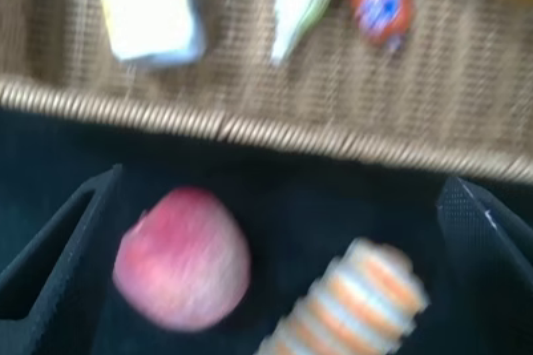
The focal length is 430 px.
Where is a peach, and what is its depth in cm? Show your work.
Position in the image: (181, 271)
Edges: (138, 311), (231, 218)
Size in the image = sqrt((231 - 138)^2 + (311 - 218)^2) = 132 px
Physical size ≈ 6.7 cm
Distance = focal length * physical size / size in the image = 430 * 6.7 / 132 = 21.8 cm
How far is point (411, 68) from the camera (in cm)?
24.0
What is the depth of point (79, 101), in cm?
19.0
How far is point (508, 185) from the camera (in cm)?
25.1
